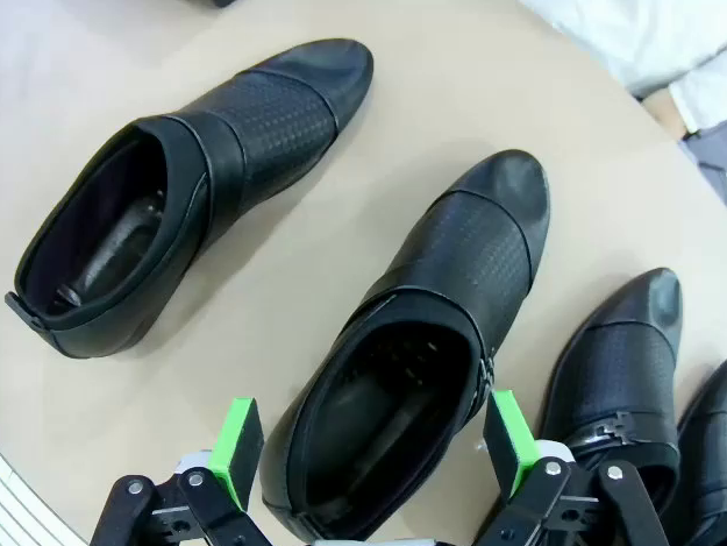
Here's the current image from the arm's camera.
What's the 3D distance the shoes near (460,252) to the point at (209,398), in centimeters? Number only.
=> 17.3
So how far away from us is the point at (674,35) in this picture, in centimeters? Number only.
=> 29.9
Is the point at (77,247) nearer than 10 cm to the camera or not? Answer yes or no.
=> no
